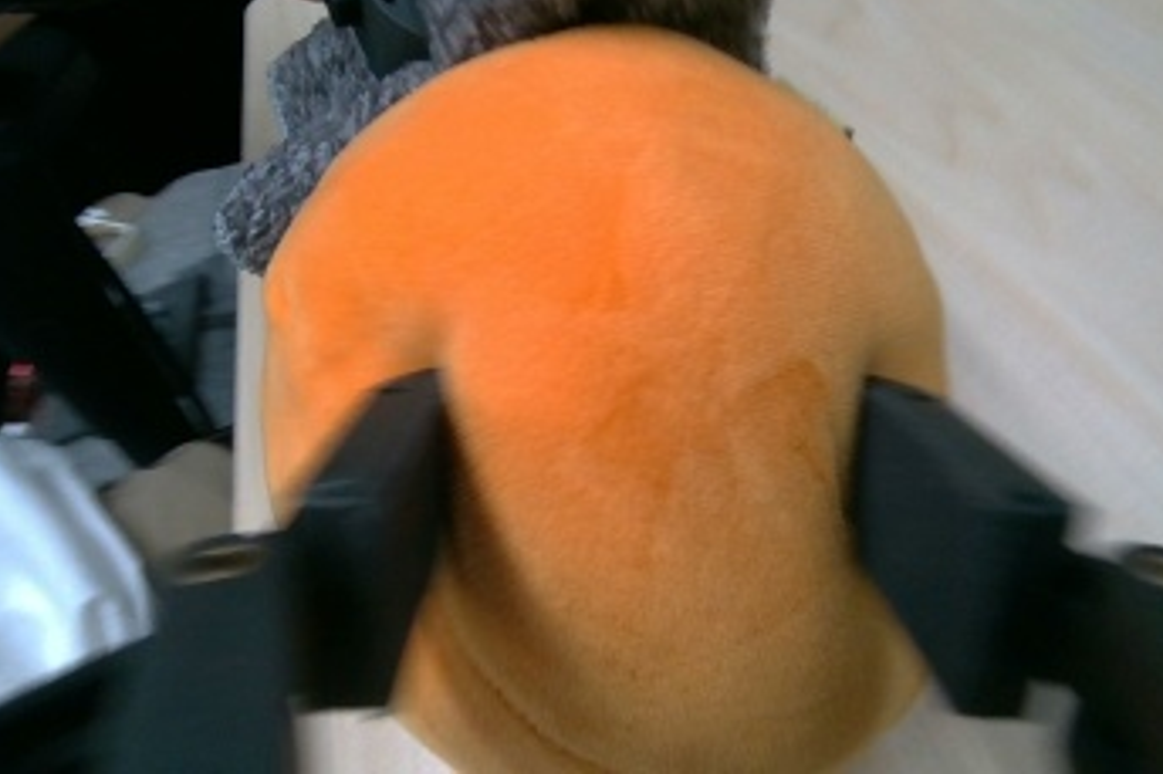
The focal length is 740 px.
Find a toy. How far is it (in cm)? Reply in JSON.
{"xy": [603, 234], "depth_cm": 9.9}
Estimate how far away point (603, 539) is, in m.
0.081
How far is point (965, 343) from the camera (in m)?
0.183
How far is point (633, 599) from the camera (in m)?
0.081
